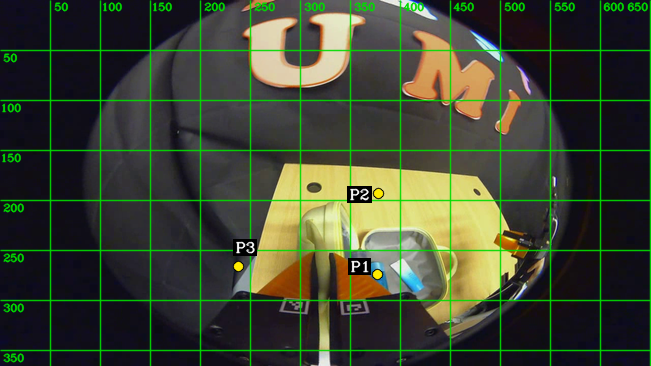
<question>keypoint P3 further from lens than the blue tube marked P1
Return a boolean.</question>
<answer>True</answer>
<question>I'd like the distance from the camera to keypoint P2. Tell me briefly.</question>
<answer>It's 60.4 cm away.</answer>
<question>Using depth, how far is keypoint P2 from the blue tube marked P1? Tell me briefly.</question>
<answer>They're about 35.5 cm apart.</answer>
